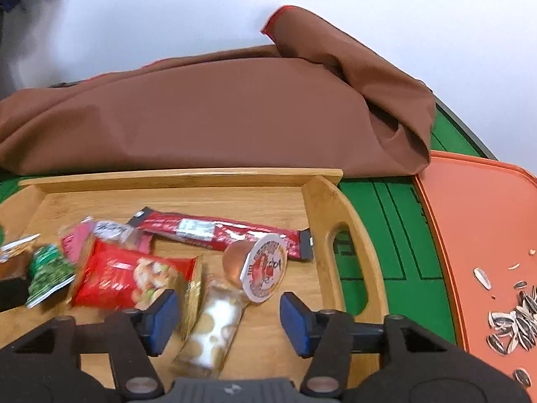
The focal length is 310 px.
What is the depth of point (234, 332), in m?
0.190
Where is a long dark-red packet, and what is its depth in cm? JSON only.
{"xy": [212, 233], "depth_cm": 24.8}
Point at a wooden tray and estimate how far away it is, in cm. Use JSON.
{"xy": [277, 197], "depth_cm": 29.9}
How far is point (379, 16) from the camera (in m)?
0.599
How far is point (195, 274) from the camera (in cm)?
21.8
